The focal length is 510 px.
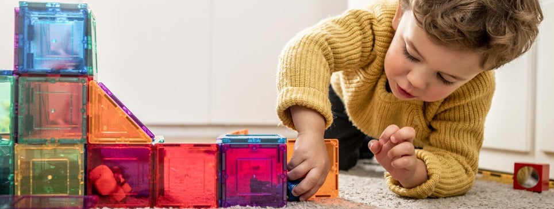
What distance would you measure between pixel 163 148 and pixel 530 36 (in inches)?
20.9

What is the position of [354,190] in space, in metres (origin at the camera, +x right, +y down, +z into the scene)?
(0.12, 0.14, 0.82)

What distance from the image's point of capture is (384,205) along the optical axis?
2.32 feet

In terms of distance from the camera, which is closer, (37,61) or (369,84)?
(37,61)

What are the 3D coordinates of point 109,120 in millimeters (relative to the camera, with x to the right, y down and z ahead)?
(-208, 20, 638)

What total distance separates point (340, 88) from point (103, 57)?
2.25 feet

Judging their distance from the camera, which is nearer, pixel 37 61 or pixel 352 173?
pixel 37 61

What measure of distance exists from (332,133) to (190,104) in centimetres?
47

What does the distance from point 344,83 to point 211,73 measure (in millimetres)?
596

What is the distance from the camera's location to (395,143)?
682mm

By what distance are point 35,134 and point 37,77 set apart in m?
0.07

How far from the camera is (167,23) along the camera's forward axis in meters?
1.45

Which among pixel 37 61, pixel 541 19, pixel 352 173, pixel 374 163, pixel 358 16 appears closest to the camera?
pixel 37 61

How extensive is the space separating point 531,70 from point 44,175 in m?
0.94

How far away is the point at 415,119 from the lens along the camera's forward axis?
3.10 ft

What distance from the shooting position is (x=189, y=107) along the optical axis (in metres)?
1.50

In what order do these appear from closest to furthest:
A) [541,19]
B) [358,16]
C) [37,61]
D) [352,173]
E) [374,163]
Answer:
1. [37,61]
2. [541,19]
3. [358,16]
4. [352,173]
5. [374,163]

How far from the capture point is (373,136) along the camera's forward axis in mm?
1071

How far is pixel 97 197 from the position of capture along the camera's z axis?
610mm

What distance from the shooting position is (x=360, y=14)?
917 millimetres

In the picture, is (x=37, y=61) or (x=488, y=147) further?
(x=488, y=147)

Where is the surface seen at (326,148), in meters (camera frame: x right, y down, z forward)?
(0.07, 0.06, 0.72)

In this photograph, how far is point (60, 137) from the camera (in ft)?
2.04
